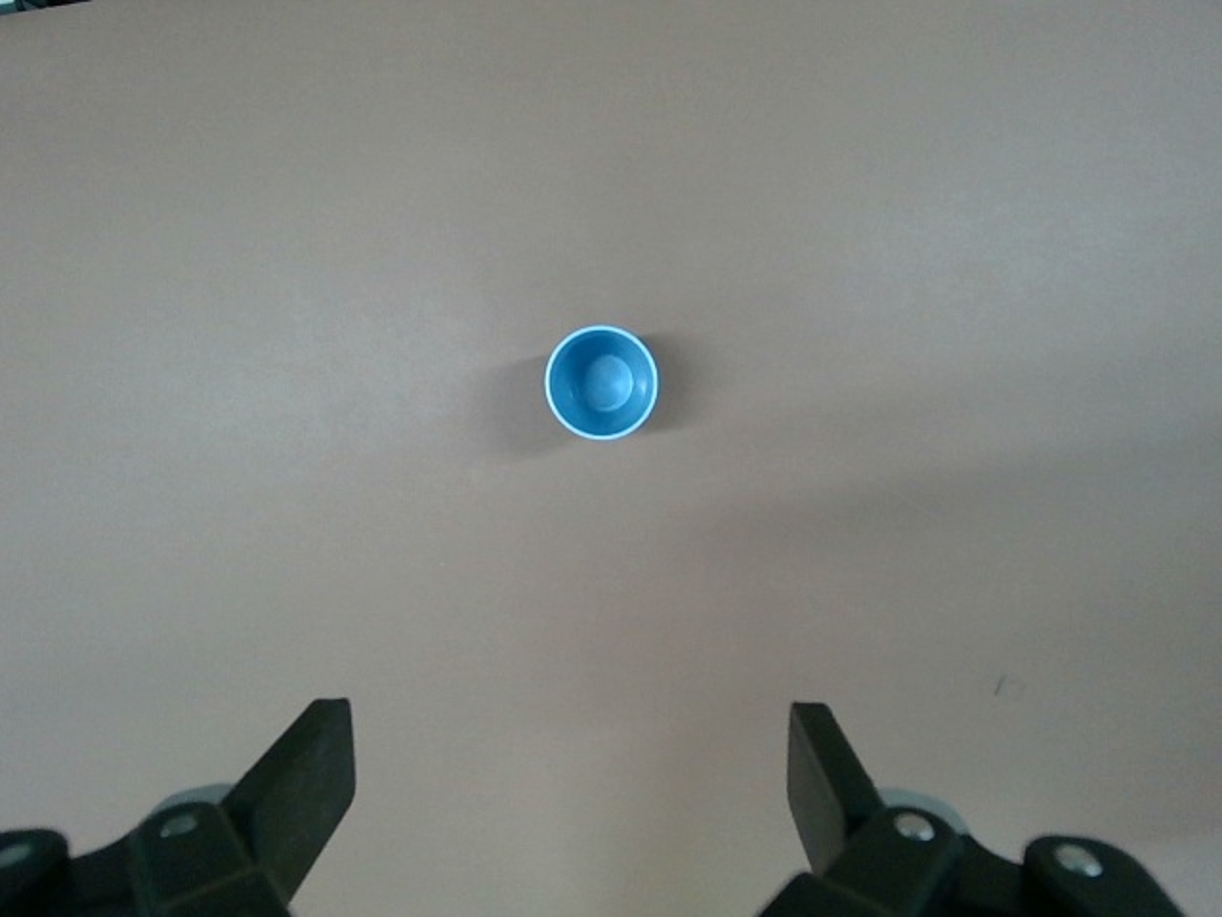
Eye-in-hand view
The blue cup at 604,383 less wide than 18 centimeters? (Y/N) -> Y.
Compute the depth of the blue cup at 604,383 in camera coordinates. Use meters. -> 0.587 meters.
